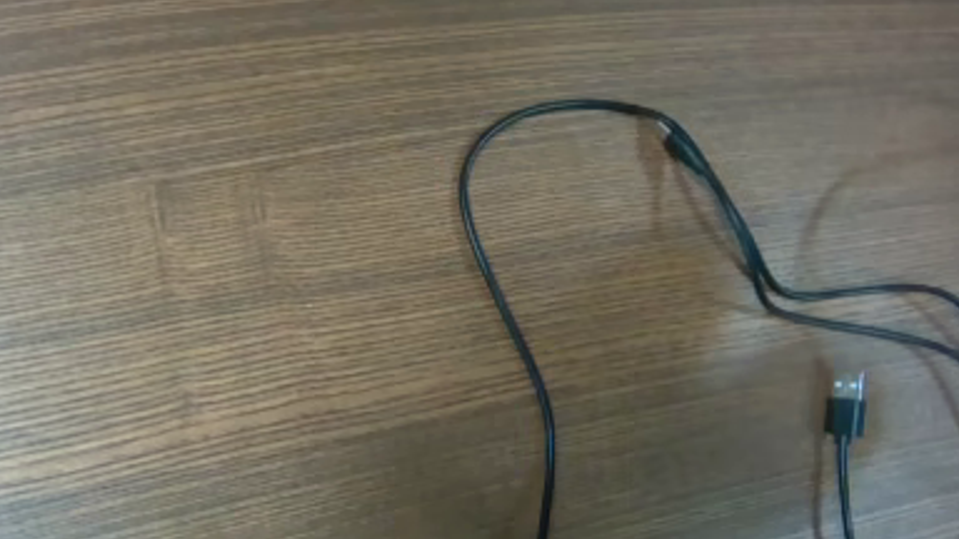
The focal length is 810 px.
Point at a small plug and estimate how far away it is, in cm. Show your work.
Pixel: (847, 403)
Edges: (845, 378), (845, 440)
Apparent size = 440 - 378 = 62 px
Actual size: about 2.8 cm
Depth = focal length * actual size / apparent size = 810 * 2.8 / 62 = 36.6 cm
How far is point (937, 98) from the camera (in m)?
0.394
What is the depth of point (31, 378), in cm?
27.3
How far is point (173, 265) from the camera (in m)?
0.290
